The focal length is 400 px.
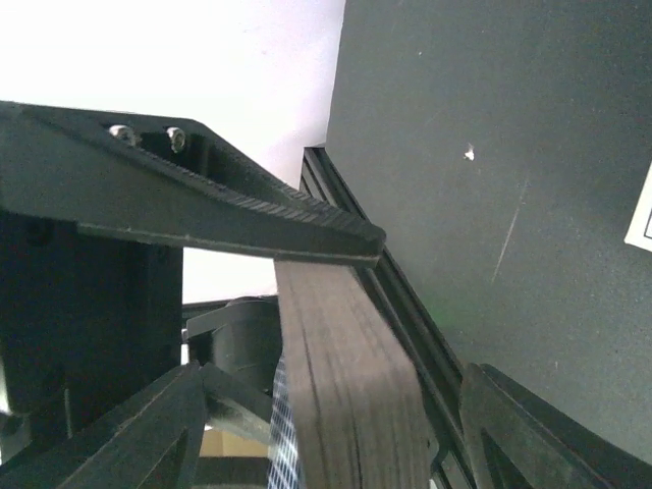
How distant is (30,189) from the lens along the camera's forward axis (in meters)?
0.075

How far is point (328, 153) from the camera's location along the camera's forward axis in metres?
0.461

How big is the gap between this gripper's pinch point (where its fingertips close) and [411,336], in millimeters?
207

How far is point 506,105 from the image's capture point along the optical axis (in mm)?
194

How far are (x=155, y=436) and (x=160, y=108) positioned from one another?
19.03 inches

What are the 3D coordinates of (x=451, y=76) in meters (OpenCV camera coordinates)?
(0.077, -0.100, 0.235)

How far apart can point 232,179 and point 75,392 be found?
68 mm

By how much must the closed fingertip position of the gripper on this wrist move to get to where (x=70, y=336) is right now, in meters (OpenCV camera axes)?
(-0.064, -0.011, 0.001)

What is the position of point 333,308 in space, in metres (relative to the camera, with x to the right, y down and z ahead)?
(0.002, 0.011, 0.070)

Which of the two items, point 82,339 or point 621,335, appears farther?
point 621,335

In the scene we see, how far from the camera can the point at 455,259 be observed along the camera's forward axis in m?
0.243

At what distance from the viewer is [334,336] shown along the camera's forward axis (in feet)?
0.205

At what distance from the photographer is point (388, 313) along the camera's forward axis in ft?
1.038

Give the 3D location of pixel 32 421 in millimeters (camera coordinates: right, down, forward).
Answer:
(-69, 42, 94)

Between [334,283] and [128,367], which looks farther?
[128,367]

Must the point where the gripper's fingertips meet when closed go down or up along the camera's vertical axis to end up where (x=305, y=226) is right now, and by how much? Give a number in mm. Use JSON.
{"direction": "up", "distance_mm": 37}

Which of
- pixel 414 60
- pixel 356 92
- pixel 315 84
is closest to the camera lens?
pixel 414 60

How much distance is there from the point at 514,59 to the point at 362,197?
0.661ft

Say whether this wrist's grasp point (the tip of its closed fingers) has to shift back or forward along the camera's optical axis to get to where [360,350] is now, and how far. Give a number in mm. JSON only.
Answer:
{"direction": "back", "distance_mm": 36}

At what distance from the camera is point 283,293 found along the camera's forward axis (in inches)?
2.94

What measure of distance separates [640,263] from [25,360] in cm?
18.7

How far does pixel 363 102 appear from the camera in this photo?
1.186 ft

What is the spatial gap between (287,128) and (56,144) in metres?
0.475

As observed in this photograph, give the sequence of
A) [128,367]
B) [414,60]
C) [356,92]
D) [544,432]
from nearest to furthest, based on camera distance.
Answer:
[544,432]
[128,367]
[414,60]
[356,92]

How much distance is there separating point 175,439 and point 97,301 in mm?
44

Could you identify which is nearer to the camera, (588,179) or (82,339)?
(82,339)

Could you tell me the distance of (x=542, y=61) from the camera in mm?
173
